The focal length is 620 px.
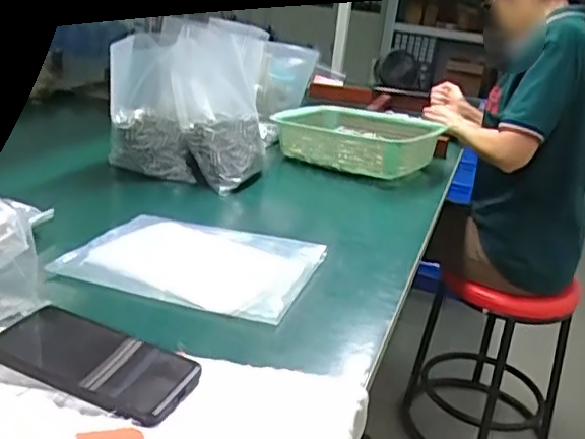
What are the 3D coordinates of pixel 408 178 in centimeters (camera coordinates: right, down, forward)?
(20.8, -7.4, 110.9)

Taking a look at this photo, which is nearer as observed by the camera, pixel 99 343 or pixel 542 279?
pixel 99 343

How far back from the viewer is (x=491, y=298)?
1.40 m

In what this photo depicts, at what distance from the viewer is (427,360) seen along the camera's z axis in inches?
68.83

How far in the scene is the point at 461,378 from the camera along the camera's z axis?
1.81 meters

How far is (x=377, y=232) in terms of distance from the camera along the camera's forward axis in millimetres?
835

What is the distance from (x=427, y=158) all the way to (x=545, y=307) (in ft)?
1.56

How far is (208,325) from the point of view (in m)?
0.58

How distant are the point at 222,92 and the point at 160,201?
203 mm

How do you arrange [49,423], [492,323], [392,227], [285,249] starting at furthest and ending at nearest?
[492,323]
[392,227]
[285,249]
[49,423]

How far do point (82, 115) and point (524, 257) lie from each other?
98.5 centimetres

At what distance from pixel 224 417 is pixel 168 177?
1.906ft

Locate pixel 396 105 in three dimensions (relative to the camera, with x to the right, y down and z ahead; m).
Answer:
(0.271, -0.297, 1.612)

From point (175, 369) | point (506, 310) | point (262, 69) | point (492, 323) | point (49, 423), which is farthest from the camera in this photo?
point (492, 323)

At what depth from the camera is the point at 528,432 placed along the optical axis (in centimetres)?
154.0

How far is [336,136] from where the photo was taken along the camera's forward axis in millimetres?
1050

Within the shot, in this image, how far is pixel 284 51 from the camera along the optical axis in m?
1.22

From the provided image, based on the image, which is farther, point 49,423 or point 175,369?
point 175,369

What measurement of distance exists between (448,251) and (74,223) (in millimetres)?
816

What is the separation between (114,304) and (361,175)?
59.3 cm

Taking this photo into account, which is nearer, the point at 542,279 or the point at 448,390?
the point at 542,279

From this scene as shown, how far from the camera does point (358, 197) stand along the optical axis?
101.6 centimetres

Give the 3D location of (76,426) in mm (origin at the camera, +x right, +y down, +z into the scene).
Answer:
(-151, 144, 433)
